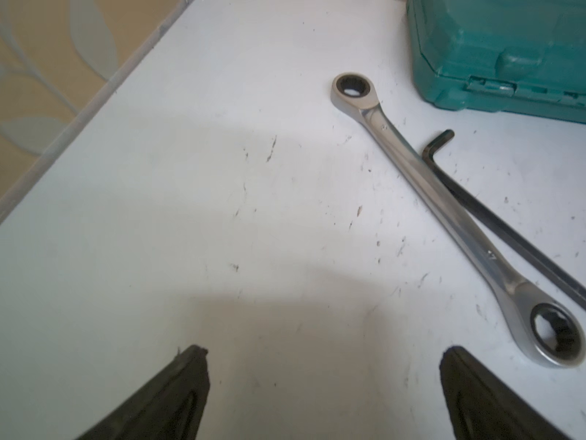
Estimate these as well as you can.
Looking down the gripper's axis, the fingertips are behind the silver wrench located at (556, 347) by 2.5 cm.
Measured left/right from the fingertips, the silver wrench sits 12.3 cm to the right.
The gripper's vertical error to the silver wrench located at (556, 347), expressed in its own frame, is 2.9 cm down.
